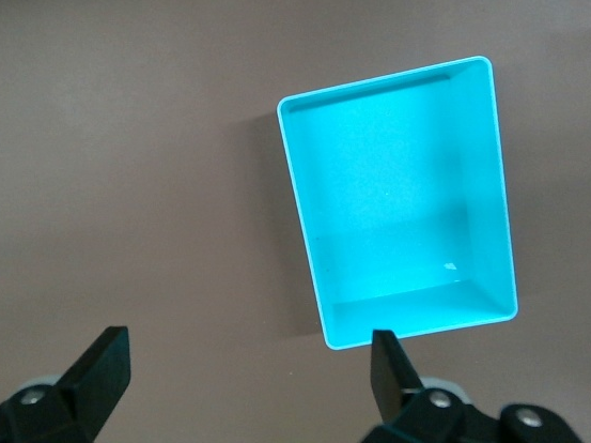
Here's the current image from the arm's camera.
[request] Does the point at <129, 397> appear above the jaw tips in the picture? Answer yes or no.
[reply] No.
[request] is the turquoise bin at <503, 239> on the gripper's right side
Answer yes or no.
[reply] yes
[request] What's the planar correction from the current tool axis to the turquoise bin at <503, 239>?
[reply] The gripper should go 27.7 cm right and 3.8 cm down.
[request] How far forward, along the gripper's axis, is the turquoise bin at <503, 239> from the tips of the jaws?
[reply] Something like 31.7 cm.
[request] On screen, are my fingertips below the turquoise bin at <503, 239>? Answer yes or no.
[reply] Yes.
